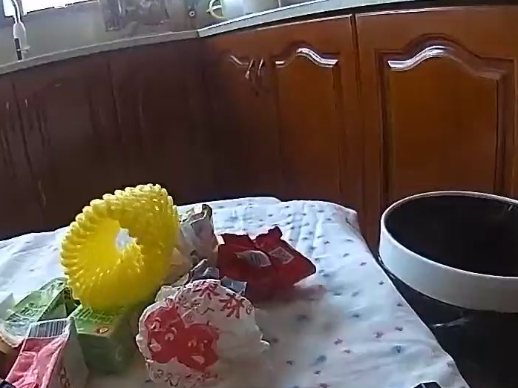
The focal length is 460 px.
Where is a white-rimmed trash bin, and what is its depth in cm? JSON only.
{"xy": [458, 245], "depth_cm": 44.9}
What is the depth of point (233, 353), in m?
0.243
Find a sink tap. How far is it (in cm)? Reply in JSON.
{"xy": [21, 31], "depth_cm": 167.7}
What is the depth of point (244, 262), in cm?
34.6
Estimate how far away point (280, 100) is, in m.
1.201
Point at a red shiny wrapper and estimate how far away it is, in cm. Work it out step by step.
Position in the image: (264, 262)
Opposite edges: (247, 235), (280, 291)
Size in the image = √((280 - 247)² + (291 - 235)²) = 65 px
Real size ≈ 5.1 cm
Distance = focal length · real size / size in the image = 460 · 5.1 / 65 = 36.1 cm
